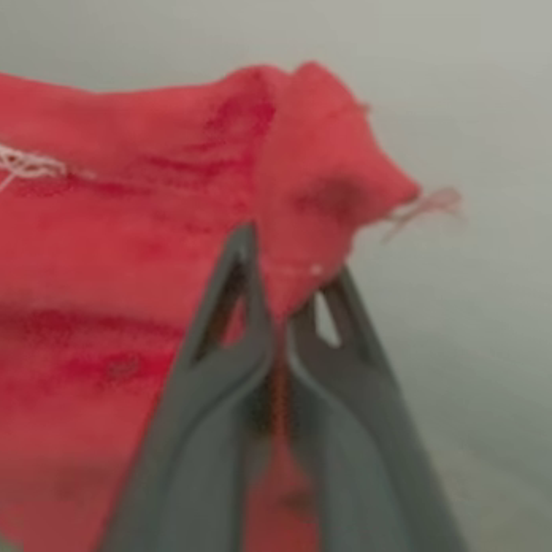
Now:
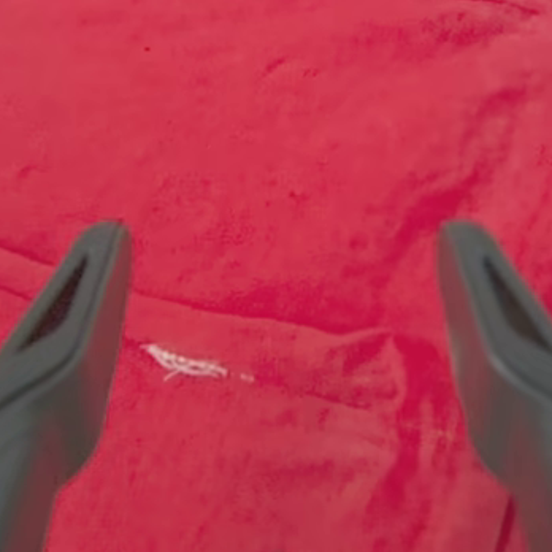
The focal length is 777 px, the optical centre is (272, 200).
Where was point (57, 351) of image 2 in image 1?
on the gripper
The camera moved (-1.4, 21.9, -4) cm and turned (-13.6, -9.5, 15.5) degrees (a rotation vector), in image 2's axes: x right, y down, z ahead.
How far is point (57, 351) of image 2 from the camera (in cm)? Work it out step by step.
In image 1: it moves with the camera, so can't triangulate
Estimated depth ≈ 8.2 cm
